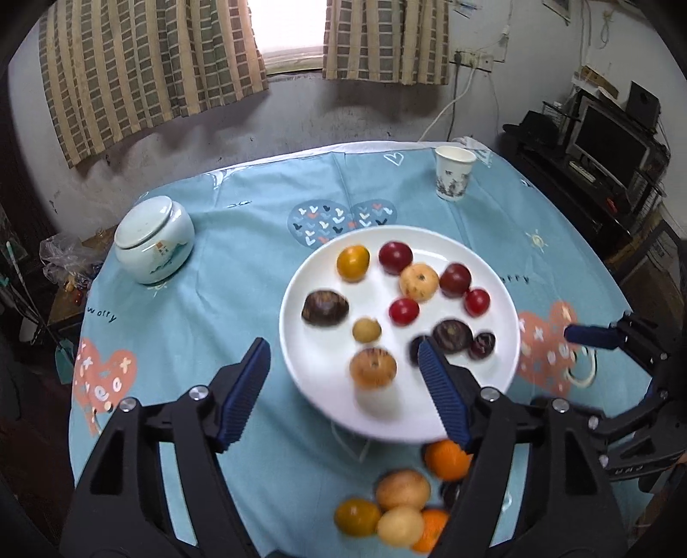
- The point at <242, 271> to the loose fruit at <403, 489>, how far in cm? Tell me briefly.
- Somewhere around 30.7 centimetres.
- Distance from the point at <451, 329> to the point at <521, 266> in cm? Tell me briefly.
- The distance is about 18.4 centimetres.
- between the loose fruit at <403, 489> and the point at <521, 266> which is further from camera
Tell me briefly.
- I think the point at <521, 266>.
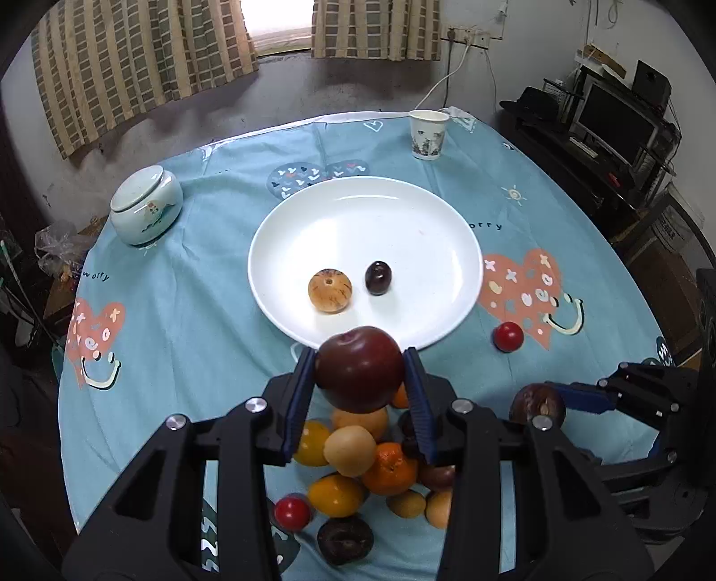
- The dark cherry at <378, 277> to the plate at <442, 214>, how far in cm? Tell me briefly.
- Somewhere around 13.4 centimetres.
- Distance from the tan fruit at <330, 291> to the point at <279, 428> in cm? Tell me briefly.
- The distance is about 18.0 centimetres.
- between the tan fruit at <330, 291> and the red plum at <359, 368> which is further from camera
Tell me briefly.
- I think the tan fruit.
